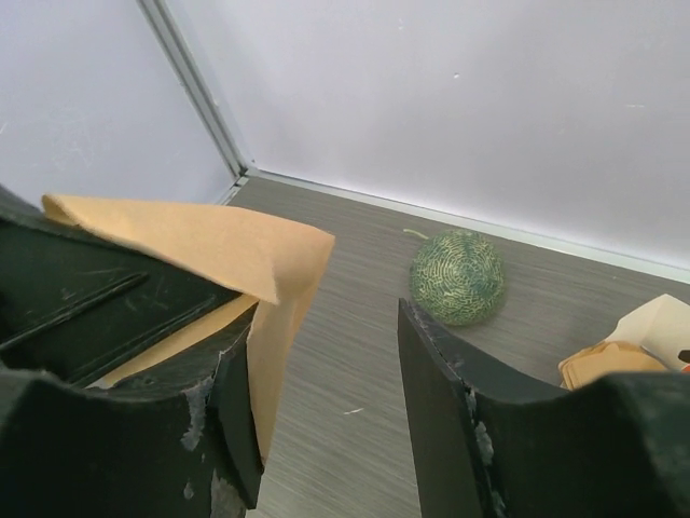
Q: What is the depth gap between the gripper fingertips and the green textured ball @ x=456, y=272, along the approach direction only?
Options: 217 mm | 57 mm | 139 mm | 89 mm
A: 217 mm
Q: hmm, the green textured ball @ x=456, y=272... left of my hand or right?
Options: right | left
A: right
